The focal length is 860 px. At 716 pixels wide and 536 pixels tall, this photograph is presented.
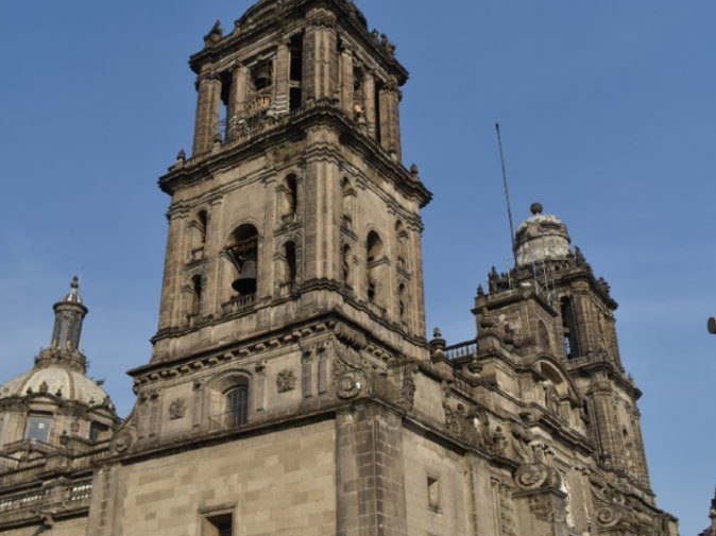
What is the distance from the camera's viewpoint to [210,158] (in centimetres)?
3491

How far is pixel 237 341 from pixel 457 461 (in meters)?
8.53

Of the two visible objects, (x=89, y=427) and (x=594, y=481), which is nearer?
(x=594, y=481)

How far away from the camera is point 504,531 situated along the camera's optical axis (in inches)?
1305

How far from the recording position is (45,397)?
6549 centimetres

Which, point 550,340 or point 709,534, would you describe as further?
point 709,534

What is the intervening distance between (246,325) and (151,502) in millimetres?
6620

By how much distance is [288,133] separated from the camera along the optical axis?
108 feet

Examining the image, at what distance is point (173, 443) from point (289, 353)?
498cm

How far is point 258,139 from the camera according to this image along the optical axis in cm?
3358

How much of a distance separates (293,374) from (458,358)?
53.5 feet

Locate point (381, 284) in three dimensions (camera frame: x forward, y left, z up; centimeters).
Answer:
(3353, -93, -65)

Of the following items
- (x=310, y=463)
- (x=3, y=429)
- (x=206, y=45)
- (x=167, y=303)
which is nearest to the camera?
(x=310, y=463)

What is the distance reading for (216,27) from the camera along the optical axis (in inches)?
1564

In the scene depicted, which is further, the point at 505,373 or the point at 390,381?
the point at 505,373

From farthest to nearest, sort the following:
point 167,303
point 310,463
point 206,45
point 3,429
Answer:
1. point 3,429
2. point 206,45
3. point 167,303
4. point 310,463

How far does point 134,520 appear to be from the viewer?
95.5ft

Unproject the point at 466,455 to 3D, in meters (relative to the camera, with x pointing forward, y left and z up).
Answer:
(29.84, -3.74, -6.45)

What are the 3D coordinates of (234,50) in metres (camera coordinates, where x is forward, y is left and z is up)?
(38.47, 5.59, 9.84)

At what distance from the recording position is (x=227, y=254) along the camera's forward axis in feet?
109

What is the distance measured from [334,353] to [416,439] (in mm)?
3774

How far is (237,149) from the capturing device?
34.1 m

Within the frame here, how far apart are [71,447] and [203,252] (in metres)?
17.6
